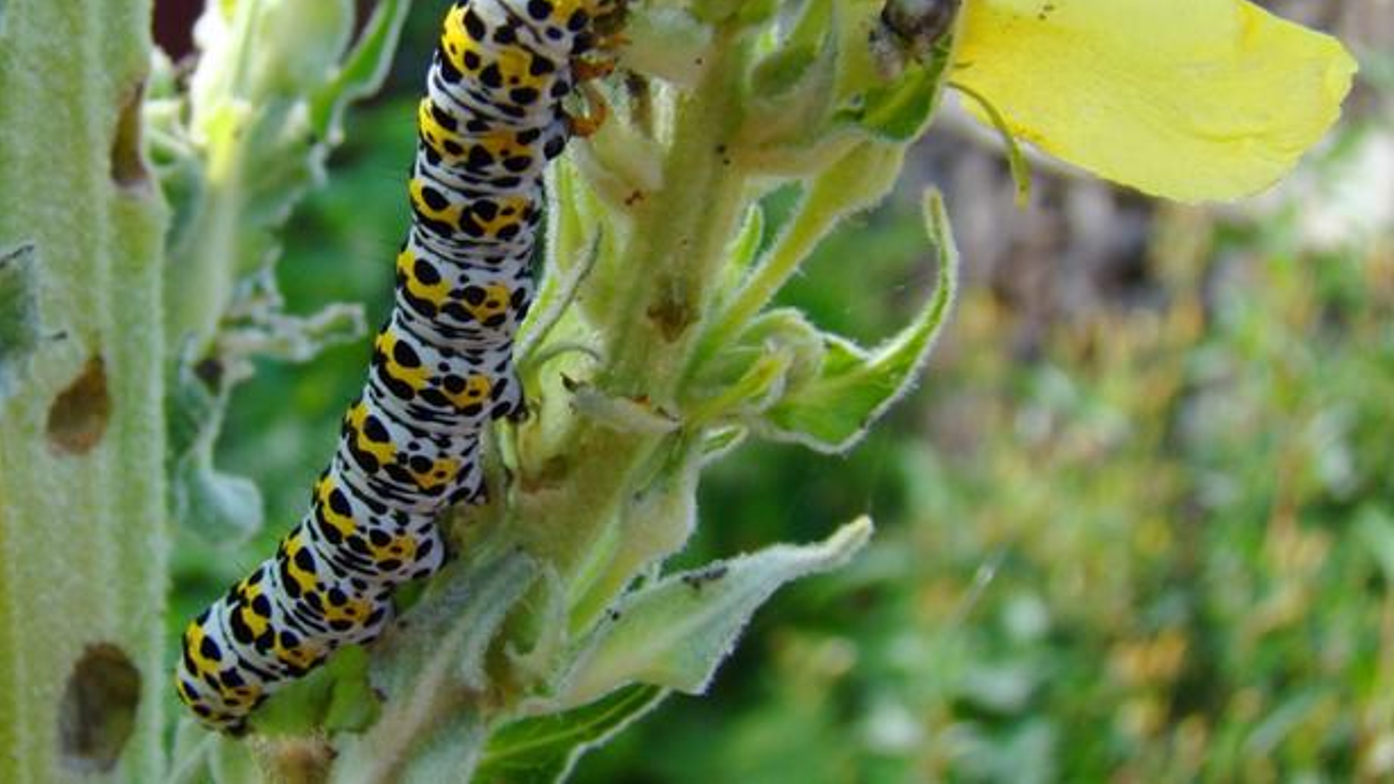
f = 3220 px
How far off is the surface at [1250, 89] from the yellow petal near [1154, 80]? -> about 0.005 m
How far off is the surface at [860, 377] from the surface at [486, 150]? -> about 0.024 m
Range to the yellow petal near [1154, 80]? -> about 0.163 m
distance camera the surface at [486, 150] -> about 0.177 m
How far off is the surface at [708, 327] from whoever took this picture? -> about 0.165 m
